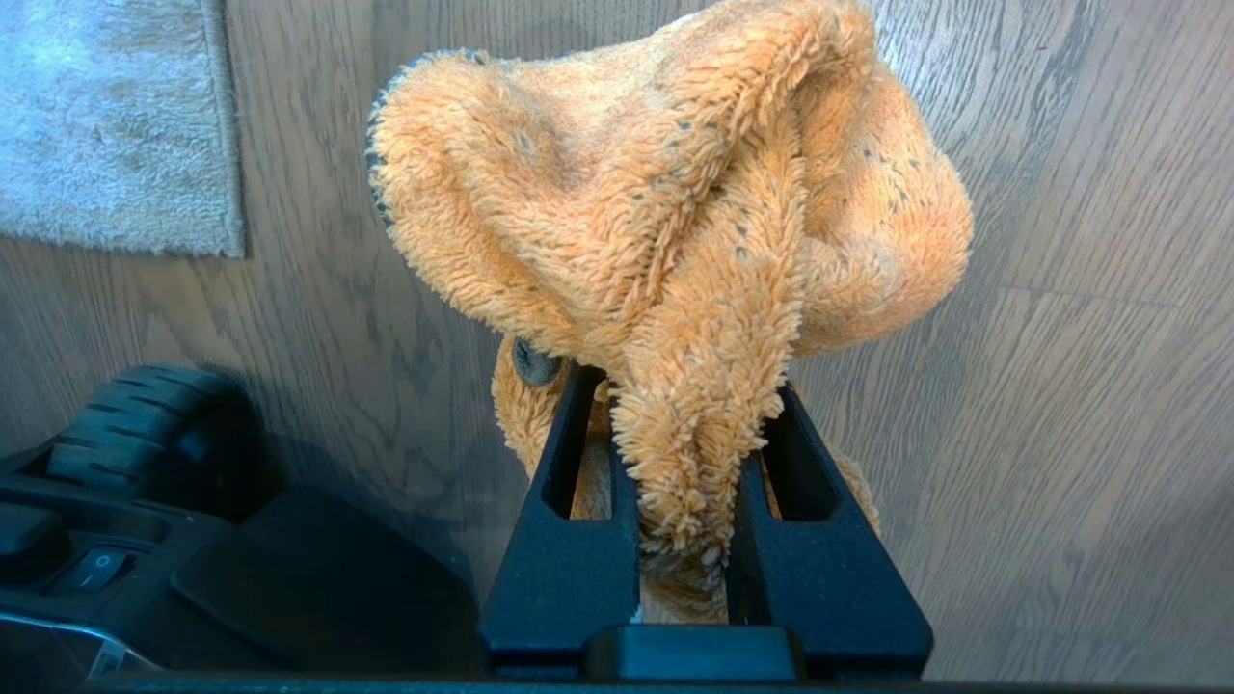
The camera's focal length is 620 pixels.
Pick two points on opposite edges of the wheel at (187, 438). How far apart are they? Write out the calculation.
Physical span ≈ 13.8 cm
Edge pixels: (76, 417), (260, 452)
Apparent span = √((260 - 76)² + (452 - 417)²) = 187 px
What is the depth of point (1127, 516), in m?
0.508
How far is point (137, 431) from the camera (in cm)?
39.3
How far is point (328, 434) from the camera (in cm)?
51.5
